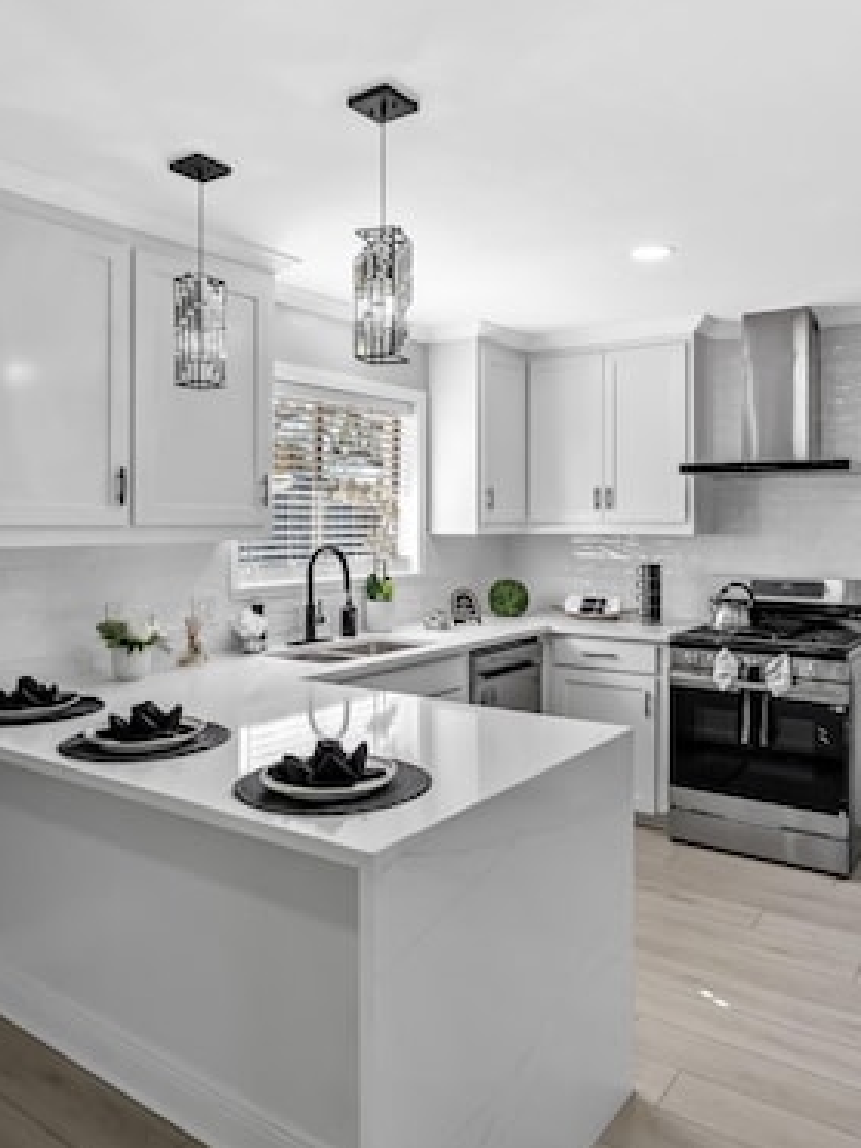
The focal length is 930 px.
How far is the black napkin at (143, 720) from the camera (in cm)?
227.0
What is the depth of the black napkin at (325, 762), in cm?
183.2
